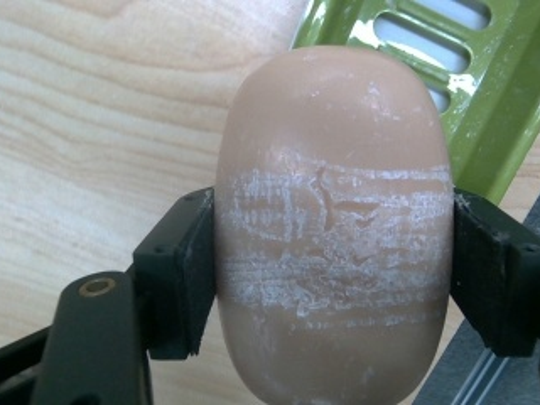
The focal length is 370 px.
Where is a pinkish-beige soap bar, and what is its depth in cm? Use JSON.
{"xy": [331, 220], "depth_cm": 6.7}
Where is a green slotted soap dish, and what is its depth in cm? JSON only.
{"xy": [523, 76], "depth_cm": 14.2}
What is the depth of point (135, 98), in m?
0.155
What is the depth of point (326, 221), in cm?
6.7
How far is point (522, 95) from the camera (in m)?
0.141
